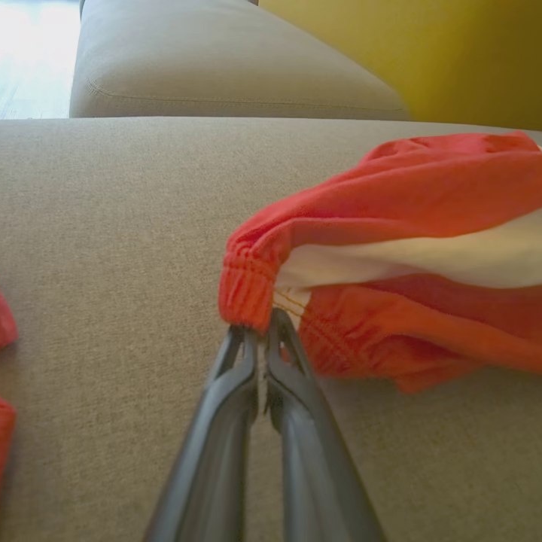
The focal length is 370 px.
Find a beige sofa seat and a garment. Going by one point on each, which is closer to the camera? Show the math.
Beige sofa seat: at (190, 57), depth ≈ 59.2 cm
Garment: at (455, 262), depth ≈ 11.7 cm
Depths: 11.7 < 59.2
Closer: garment
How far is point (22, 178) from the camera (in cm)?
23.5
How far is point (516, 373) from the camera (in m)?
0.172
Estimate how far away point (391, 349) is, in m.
0.122
